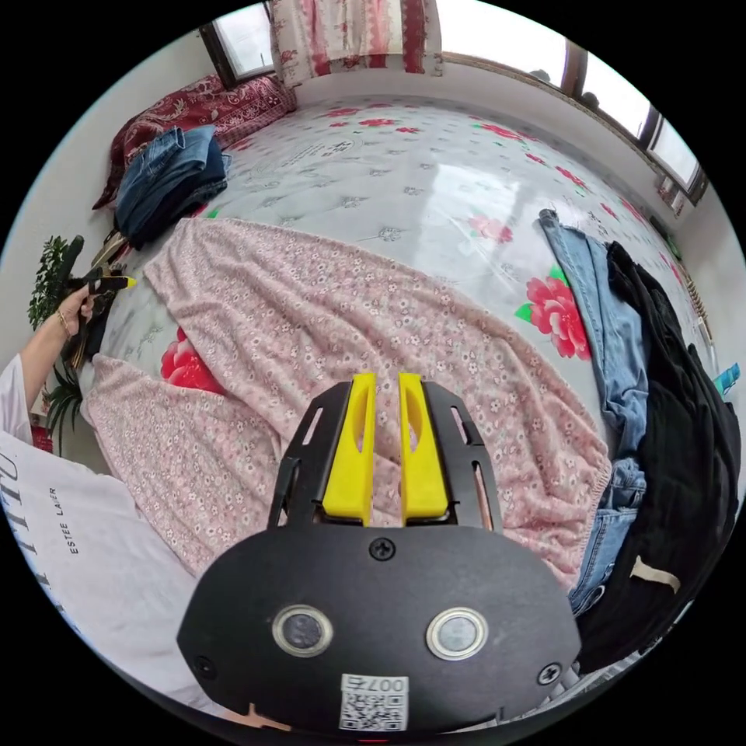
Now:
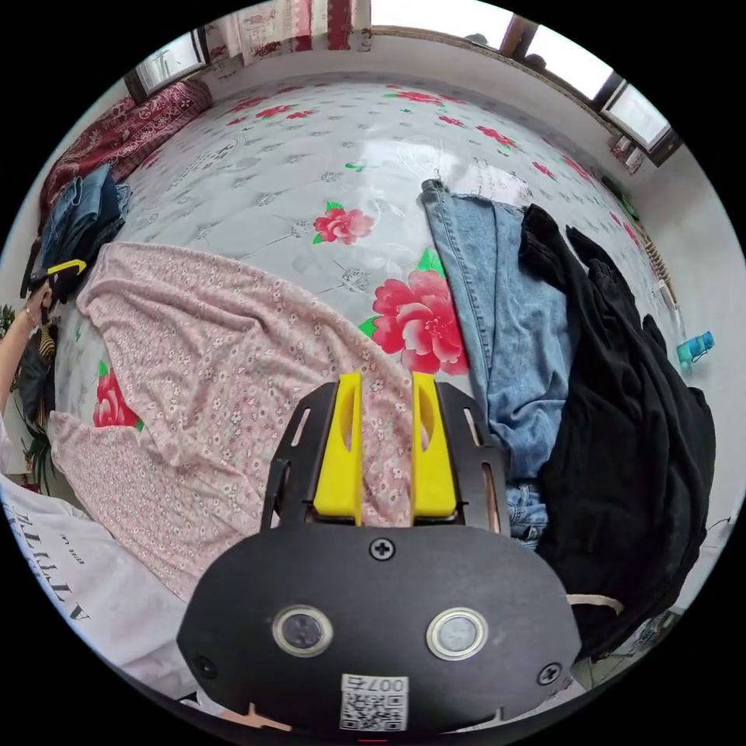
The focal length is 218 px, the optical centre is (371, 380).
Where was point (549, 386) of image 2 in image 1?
[638, 380]
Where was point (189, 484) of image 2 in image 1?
hidden
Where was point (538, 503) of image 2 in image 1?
[639, 471]
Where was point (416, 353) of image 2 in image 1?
[560, 338]
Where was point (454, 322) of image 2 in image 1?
[579, 320]
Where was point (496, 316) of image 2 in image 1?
[603, 321]
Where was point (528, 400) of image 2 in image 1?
[628, 387]
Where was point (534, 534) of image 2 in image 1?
[637, 499]
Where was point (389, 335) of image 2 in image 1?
[542, 319]
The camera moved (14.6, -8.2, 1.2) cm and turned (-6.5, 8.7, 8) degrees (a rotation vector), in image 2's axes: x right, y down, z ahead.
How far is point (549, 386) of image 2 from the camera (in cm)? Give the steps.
Match in image 1: (638, 380)
Lens distortion: too large to triangulate
Estimated depth ≈ 20.9 cm
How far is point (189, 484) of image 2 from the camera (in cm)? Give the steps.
Match in image 1: hidden, so can't triangulate
Estimated depth ≈ 19.2 cm
